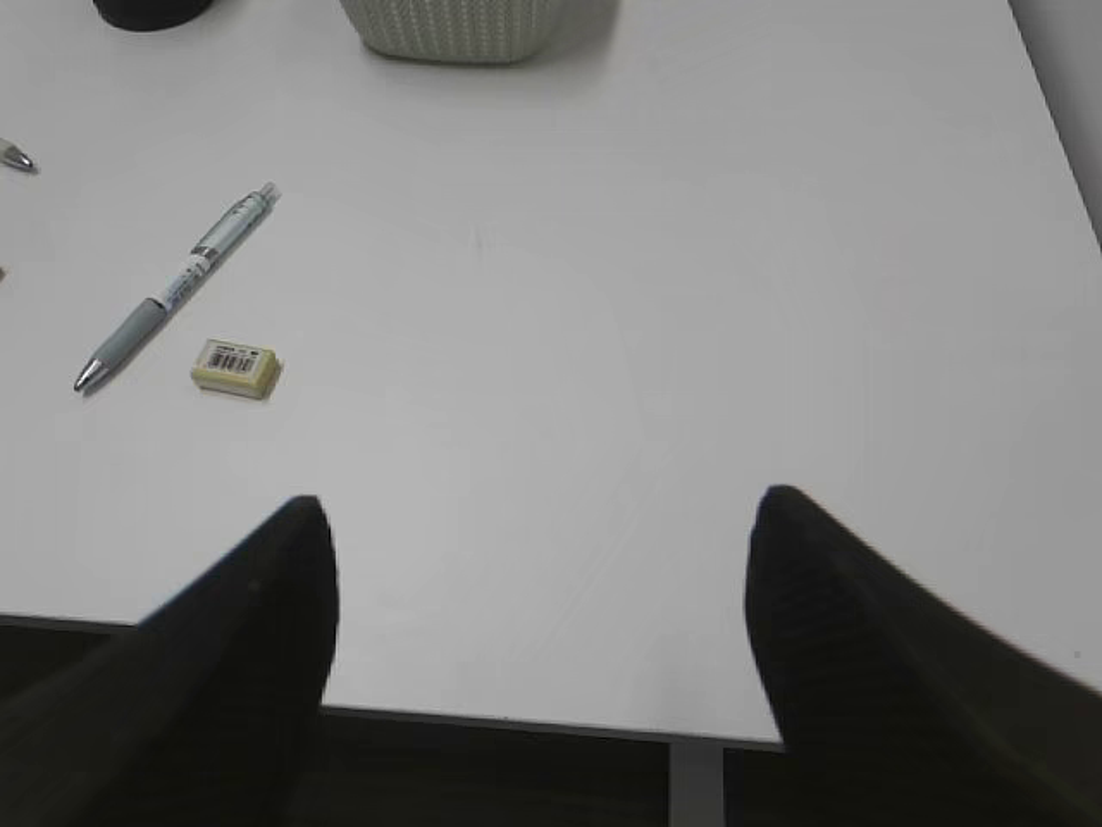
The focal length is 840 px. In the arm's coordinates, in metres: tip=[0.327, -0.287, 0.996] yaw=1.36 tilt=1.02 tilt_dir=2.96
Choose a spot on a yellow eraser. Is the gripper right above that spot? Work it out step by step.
Yellow eraser: pixel (231, 369)
Going straight down, the gripper lands at: (562, 794)
Offset right in the image ≈ -0.146 m
Offset up in the image ≈ 0.175 m
Image right, in the arm's axes = (cos(yaw), sin(yaw)) = (cos(1.36), sin(1.36)) = (0.209, 0.978)
Image up, in the arm's axes = (-sin(yaw), cos(yaw)) = (-0.978, 0.209)
Move = offset right · image right + offset up · image up = -0.146 · (0.209, 0.978) + 0.175 · (-0.978, 0.209) = (-0.202, -0.106) m
Target = tip + move = (0.327, -0.287) + (-0.202, -0.106) = (0.125, -0.393) m
Length of the move = √((-0.202)² + (-0.106)²) = 0.228 m
Lined up (within 0.02 m)? 0.228 ≥ 0.02, so no
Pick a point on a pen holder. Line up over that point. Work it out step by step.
Pen holder: pixel (419, 30)
Going straight down, the gripper lands at: (562, 794)
Offset right in the image ≈ -0.073 m
Offset up in the image ≈ 0.400 m
Image right, in the arm's axes = (cos(yaw), sin(yaw)) = (cos(1.36), sin(1.36)) = (0.209, 0.978)
Image up, in the arm's axes = (-sin(yaw), cos(yaw)) = (-0.978, 0.209)
Move = offset right · image right + offset up · image up = -0.073 · (0.209, 0.978) + 0.400 · (-0.978, 0.209) = (-0.406, 0.012) m
Target = tip + move = (0.327, -0.287) + (-0.406, 0.012) = (-0.079, -0.275) m
Length of the move = √((-0.406)² + 0.012²) = 0.406 m
Already lined up (within 0.02 m)? 0.406 ≥ 0.02, so no
